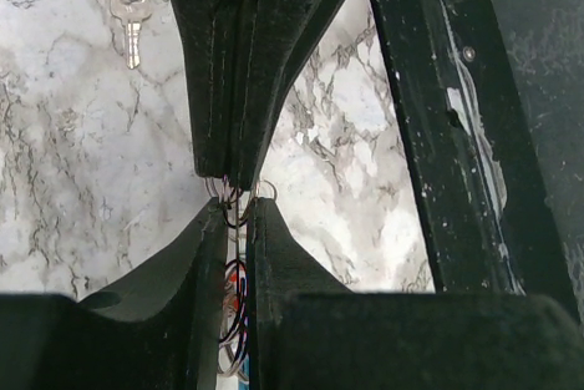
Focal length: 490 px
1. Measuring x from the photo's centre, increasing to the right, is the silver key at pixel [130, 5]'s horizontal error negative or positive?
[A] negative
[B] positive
A
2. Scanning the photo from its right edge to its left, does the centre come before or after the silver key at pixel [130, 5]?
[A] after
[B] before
B
